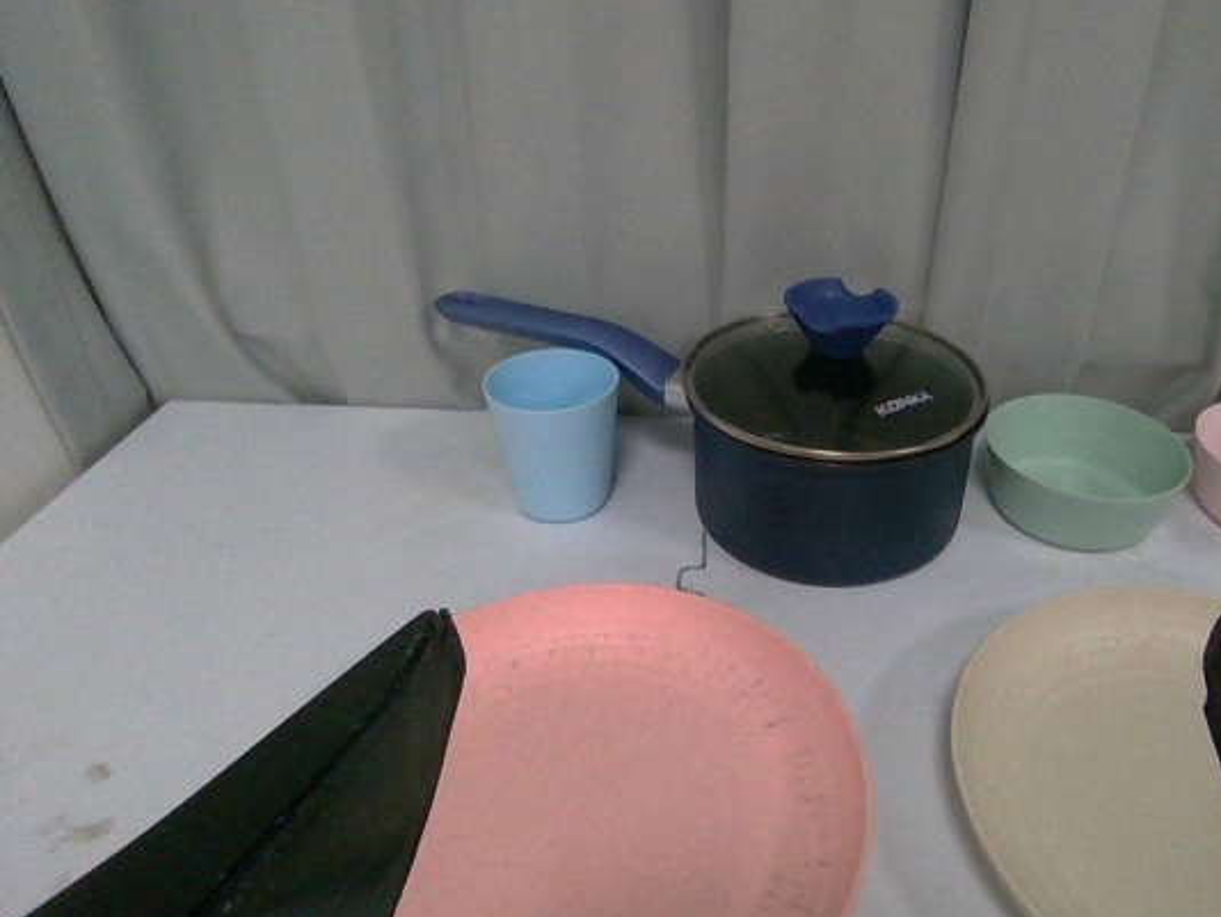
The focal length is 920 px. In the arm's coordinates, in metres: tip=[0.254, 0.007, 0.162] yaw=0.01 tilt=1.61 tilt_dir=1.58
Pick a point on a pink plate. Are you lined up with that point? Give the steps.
Pink plate: at (639, 778)
Where the gripper would land if lowered straight down: below the picture
Offset right in the picture: about -0.039 m
Offset up in the picture: about 0.191 m
Picture right, in the arm's axes = (cos(yaw), sin(yaw)) = (cos(0.01), sin(0.01)) = (1.000, 0.010)
Picture up, in the arm's axes = (-sin(yaw), cos(yaw)) = (-0.010, 1.000)
Move = offset right * picture right + offset up * picture up = -0.039 * (1.000, 0.010) + 0.191 * (-0.010, 1.000) = (-0.041, 0.191) m
Target = tip + move = (0.254, 0.007) + (-0.041, 0.191) = (0.213, 0.198) m
Length of the move = sqrt((-0.041)^2 + 0.191^2) = 0.195 m
Lined up (within 0.02 m)? 0.195 >= 0.02, so no
